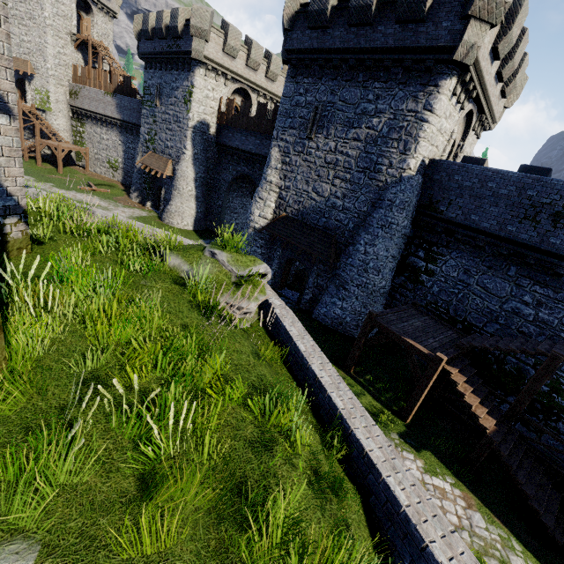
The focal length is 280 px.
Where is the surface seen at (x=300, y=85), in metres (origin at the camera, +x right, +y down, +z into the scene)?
(1.09, -11.82, 17.00)

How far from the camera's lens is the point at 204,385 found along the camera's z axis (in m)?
4.42

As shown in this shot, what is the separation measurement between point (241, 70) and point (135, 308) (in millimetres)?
27982

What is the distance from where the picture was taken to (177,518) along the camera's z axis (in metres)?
2.80

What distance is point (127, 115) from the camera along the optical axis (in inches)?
1313

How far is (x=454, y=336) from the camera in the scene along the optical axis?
40.6 feet

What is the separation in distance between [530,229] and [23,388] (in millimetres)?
16066

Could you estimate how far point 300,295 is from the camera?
19.0 meters

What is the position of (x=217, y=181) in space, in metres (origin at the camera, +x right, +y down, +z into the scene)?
(-6.50, -10.12, 28.30)

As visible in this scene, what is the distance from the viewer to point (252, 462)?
3.55m

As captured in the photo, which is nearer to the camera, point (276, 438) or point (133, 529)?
point (133, 529)

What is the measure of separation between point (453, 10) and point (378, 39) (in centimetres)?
311

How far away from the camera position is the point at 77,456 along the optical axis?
304cm

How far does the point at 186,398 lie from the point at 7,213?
17.8 ft

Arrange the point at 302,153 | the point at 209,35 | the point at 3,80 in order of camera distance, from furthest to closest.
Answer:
the point at 209,35, the point at 302,153, the point at 3,80

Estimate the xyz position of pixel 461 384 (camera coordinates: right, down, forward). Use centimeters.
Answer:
(641, 367, 1009)

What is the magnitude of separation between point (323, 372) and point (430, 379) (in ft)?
21.9

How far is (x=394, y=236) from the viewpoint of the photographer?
14.5 metres

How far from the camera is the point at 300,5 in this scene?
15.8 meters

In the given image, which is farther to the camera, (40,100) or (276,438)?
(40,100)

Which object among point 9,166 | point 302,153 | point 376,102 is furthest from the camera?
point 302,153

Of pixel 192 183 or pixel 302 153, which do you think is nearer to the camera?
pixel 302 153

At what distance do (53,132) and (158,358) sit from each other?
45693 mm
